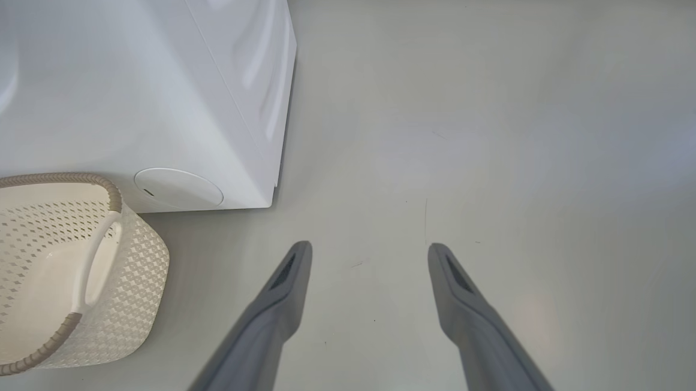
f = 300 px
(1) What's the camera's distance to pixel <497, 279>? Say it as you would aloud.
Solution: Thirty-eight centimetres
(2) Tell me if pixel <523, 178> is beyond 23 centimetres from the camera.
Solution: Yes
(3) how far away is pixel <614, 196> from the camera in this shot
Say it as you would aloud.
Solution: Forty-two centimetres
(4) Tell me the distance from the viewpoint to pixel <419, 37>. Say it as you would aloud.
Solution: Sixty-nine centimetres
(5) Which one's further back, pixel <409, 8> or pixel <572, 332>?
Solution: Pixel <409, 8>
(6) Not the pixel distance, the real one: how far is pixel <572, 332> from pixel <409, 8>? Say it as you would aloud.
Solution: Eighty centimetres
